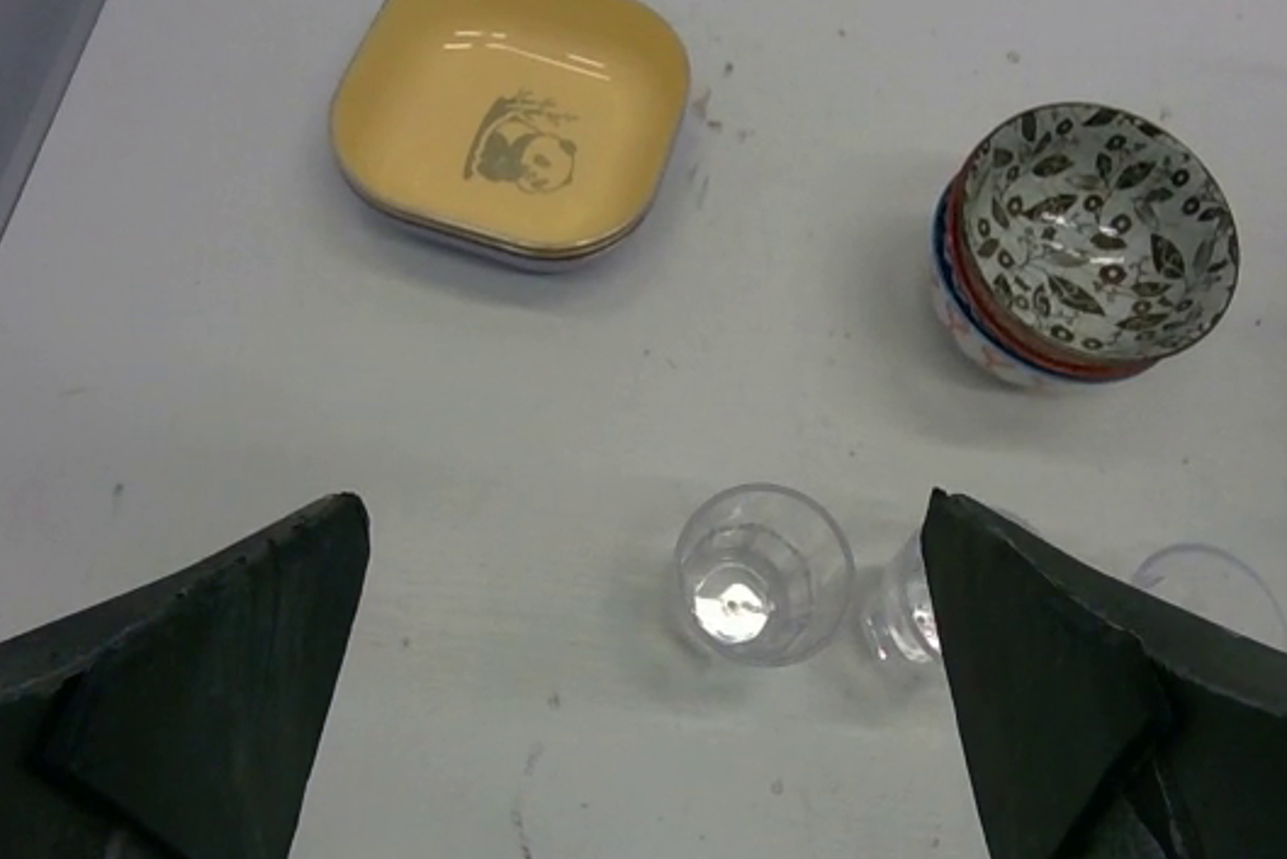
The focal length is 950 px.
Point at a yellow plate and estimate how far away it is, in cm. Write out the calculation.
Position in the image: (509, 103)
Endpoints: (356, 53), (666, 161)
Size in pixels = √((666 − 356)² + (161 − 53)²) = 328 px
Real size ≈ 14.4 cm
Distance = focal length × real size ÷ size in pixels = 950 × 14.4 ÷ 328 = 41.7 cm
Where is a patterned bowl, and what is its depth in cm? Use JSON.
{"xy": [1098, 232], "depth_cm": 42.7}
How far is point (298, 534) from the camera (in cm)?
12.6
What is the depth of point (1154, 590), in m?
0.415
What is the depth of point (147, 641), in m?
0.090
